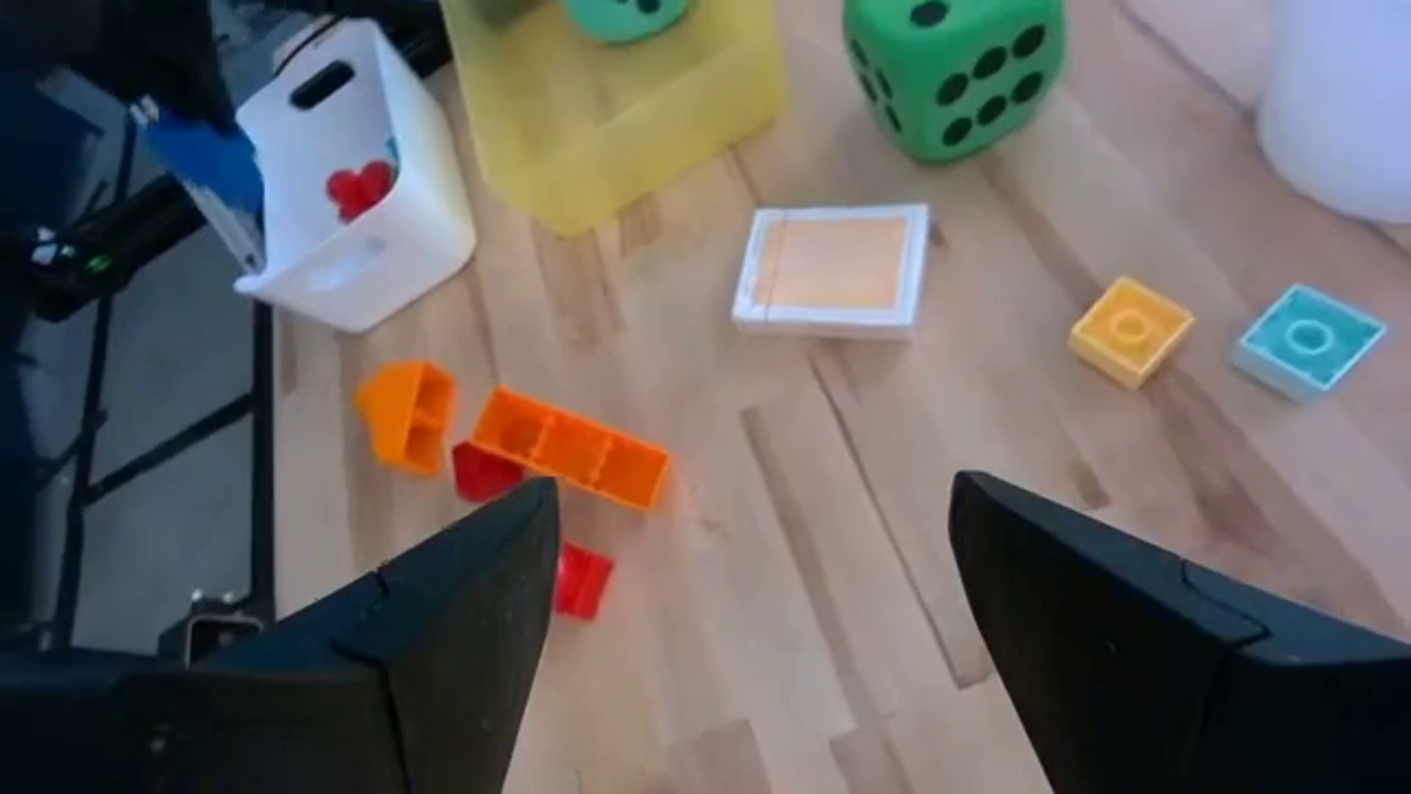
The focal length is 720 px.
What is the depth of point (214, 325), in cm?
210.4
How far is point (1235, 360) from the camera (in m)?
0.283
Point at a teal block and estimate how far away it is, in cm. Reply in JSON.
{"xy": [1310, 338], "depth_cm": 26.7}
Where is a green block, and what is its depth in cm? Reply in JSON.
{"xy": [957, 62], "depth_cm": 31.4}
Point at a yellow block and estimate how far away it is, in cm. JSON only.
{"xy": [1129, 331], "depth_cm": 29.1}
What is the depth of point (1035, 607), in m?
0.085
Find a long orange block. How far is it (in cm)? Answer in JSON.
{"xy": [576, 451], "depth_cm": 36.0}
